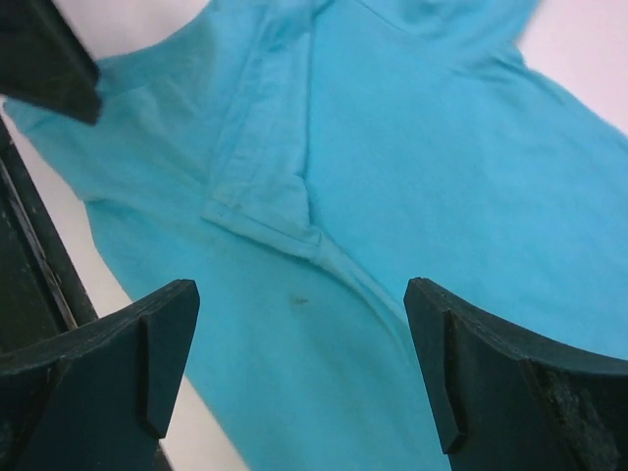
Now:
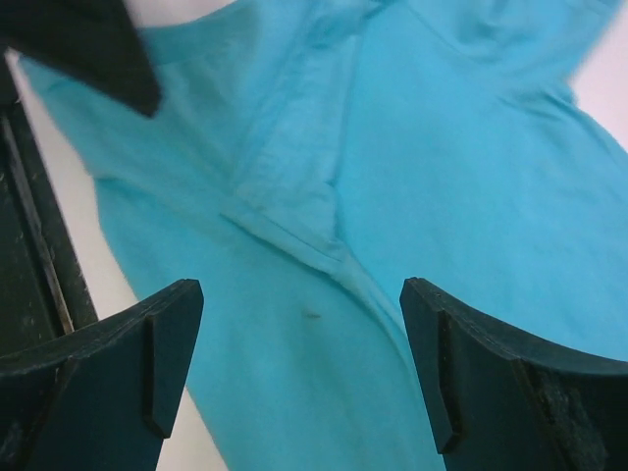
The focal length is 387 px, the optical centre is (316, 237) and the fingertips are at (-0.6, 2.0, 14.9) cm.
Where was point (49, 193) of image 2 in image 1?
[49, 224]
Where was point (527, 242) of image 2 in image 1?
[496, 203]
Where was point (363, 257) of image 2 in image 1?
[340, 239]
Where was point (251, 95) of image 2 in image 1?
[217, 104]
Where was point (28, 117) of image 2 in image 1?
[21, 155]
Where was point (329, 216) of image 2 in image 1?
[302, 205]
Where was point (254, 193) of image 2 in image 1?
[231, 194]
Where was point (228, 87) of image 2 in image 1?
[195, 100]
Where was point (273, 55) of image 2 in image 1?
[232, 63]
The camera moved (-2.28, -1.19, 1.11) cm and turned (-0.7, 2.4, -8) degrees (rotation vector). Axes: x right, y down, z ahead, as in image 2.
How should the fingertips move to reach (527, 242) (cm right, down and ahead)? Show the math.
In image 1: (496, 203)
Lens distortion: small
With the camera's turn undone = (496, 203) rotated by (0.7, -2.4, 8) degrees = (480, 223)
Shift in x = 480 − 527 = -47 px
Pixels from centre = 480 − 316 = 164 px
Depth = (focal length × move right − pixels from centre × move ahead) ÷ shift = (387 × (-2.28) − 164 × 1.11) ÷ (-47) = (-882.36 − 182.04) ÷ (-47) = -1064.4 ÷ (-47) = 22.6 cm
Right of the camera = (x − centre x) × depth ÷ focal length = (527 − 316) × 22.6 ÷ 387 = 12.3 cm
Down from the camera = (y − centre y) × depth ÷ focal length = (242 − 237) × 22.6 ÷ 387 = 0.3 cm
From the fingertips = (right, down, depth) − fingertips = (12.3, 0.3, 22.6) − (-0.6, 2.0, 14.9) = (12.9, -1.7, 7.7) cm
Between the fingers? no
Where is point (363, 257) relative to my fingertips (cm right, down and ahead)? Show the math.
In image 1: (340, 239)
Lens distortion: small
With the camera's turn undone = (340, 239) rotated by (0.7, -2.4, 8) degrees = (324, 236)
Shift in x = 324 − 363 = -39 px
Pixels from centre = 324 − 316 = 8 px
Depth = (focal length × move right − pixels from centre × move ahead) ÷ shift = (387 × (-2.28) − 8 × 1.11) ÷ (-39) = (-882.36 − 8.88) ÷ (-39) = -891.24 ÷ (-39) = 22.9 cm
Right of the camera = (x − centre x) × depth ÷ focal length = (363 − 316) × 22.9 ÷ 387 = 2.8 cm
Down from the camera = (y − centre y) × depth ÷ focal length = (257 − 237) × 22.9 ÷ 387 = 1.2 cm
From the fingertips = (right, down, depth) − fingertips = (2.8, 1.2, 22.9) − (-0.6, 2.0, 14.9) = (3.4, -0.8, 8.0) cm
Between the fingers? no
